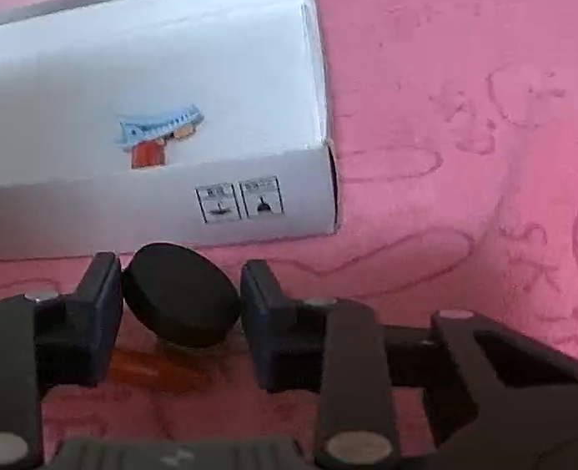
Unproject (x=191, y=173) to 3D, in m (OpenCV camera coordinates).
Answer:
(-0.031, -0.019, 0.194)

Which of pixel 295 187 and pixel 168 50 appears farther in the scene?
pixel 168 50

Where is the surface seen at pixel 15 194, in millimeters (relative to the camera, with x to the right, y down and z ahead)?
(-93, -12, 199)

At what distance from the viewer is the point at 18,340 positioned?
0.260 feet

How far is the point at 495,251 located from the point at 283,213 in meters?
0.071

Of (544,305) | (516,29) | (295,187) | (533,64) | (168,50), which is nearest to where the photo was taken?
(544,305)

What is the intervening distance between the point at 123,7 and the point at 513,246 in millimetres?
301

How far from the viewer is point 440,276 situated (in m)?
0.193

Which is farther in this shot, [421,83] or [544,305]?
[421,83]

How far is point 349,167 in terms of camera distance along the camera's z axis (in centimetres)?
24.4

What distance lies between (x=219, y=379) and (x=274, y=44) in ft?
0.709

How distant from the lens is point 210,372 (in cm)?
17.4

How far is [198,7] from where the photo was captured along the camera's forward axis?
381 mm

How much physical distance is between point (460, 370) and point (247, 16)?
333 mm

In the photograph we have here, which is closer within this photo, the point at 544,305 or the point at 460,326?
the point at 460,326

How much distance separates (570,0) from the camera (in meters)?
0.341

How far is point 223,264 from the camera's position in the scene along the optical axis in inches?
8.18

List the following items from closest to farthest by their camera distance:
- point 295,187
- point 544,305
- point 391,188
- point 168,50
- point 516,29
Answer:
point 544,305 < point 295,187 < point 391,188 < point 516,29 < point 168,50

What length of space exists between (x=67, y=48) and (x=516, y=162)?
296mm

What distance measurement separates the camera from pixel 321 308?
10.3cm

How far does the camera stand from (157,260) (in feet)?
0.457

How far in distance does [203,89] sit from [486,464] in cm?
27.2

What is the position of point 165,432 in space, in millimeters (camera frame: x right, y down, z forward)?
(-31, 54, 161)
